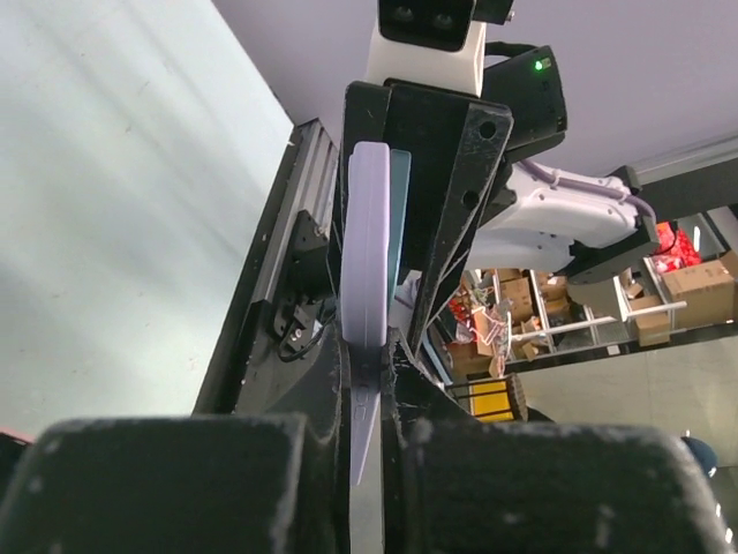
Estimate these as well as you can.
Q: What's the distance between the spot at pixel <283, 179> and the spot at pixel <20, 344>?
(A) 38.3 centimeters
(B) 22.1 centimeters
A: (A) 38.3 centimeters
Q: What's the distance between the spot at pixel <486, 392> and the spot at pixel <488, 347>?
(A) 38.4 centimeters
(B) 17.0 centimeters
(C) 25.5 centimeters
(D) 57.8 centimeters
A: (D) 57.8 centimeters
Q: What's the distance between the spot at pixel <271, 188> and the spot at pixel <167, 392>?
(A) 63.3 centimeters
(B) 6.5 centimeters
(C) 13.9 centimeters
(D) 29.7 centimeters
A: (D) 29.7 centimeters
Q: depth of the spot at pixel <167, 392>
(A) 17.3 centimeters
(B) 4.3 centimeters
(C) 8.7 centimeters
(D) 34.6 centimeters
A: (D) 34.6 centimeters
